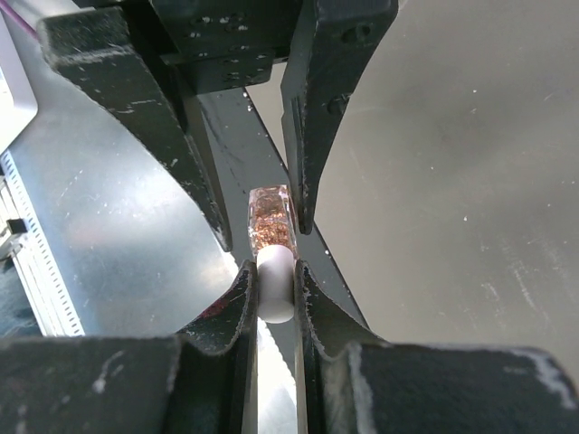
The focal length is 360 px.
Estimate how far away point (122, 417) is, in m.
0.03
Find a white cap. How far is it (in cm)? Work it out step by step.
Position in the image: (276, 261)
Endpoints: (275, 245), (275, 323)
Apparent span = 323 - 245 = 78 px
Actual span: about 3.2 cm
Depth = focal length * actual span / apparent span = 360 * 3.2 / 78 = 14.8 cm
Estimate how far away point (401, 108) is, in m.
0.33
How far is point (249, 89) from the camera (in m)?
0.41
